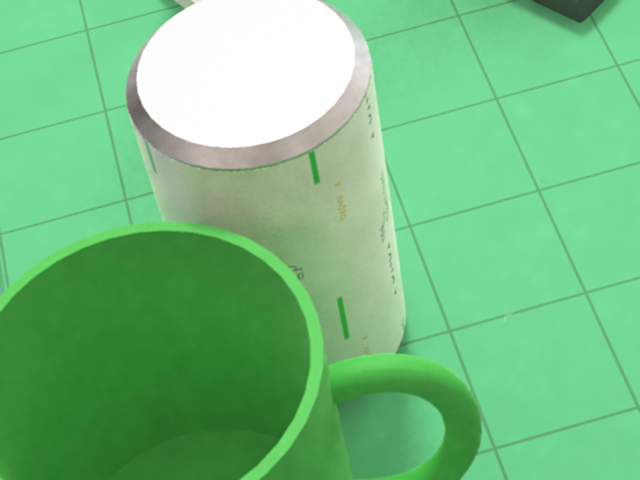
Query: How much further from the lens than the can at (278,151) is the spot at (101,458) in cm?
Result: 7.2 centimetres
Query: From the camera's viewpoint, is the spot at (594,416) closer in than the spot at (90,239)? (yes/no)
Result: No
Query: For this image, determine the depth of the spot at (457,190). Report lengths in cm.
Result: 53.6 centimetres
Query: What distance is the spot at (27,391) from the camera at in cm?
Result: 42.0 centimetres
